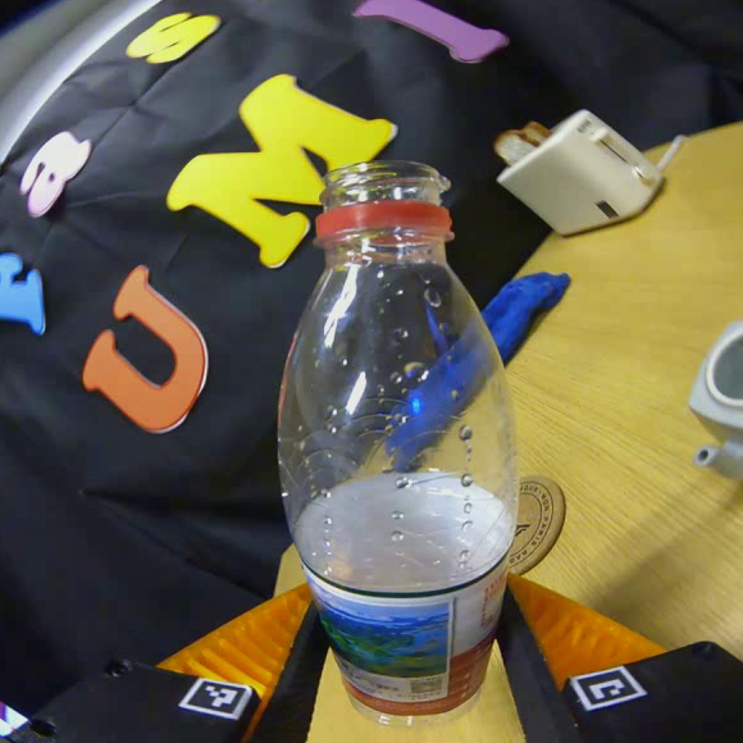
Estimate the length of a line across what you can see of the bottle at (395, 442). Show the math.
Physical size ≈ 5.6 cm
Edge pixels: (278, 451), (513, 435)
Size in the image = √((513 - 278)² + (451 - 435)²) = 236 px
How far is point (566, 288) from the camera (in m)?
0.435
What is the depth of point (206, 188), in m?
0.498
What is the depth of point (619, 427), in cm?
24.5
